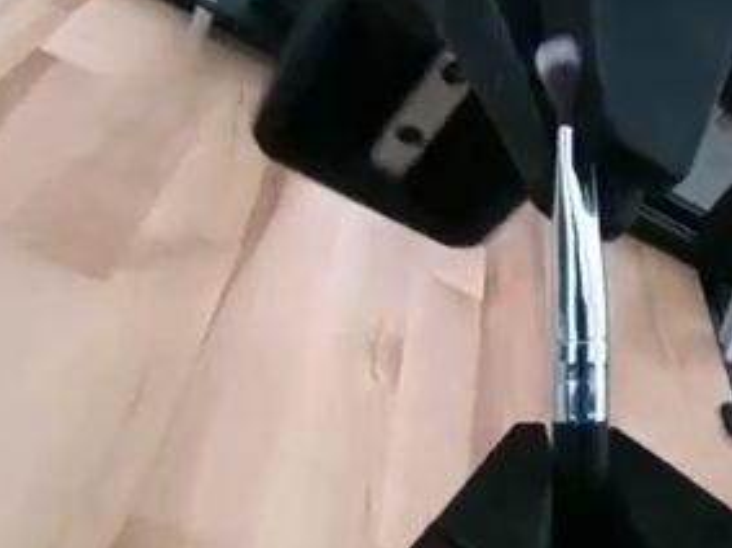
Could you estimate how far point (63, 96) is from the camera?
46.5 cm

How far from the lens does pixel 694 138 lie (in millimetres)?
90

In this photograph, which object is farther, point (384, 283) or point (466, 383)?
point (384, 283)

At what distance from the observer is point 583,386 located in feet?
0.28

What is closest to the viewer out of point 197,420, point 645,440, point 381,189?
point 381,189

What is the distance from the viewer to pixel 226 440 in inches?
13.62

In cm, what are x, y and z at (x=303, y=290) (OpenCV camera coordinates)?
(-3.0, 0.9, 43.3)

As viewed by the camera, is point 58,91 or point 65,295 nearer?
point 65,295

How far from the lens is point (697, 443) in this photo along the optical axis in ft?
1.57

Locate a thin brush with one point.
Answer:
(565, 332)

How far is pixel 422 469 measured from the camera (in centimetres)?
37.7

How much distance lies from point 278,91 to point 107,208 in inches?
9.77

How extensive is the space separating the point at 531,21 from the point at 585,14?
0.050 feet

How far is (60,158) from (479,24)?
14.15 inches

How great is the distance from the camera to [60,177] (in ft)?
1.38

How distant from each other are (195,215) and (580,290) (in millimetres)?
369

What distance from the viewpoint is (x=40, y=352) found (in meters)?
0.34

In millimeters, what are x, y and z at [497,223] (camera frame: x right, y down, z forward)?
(32, -12, 198)
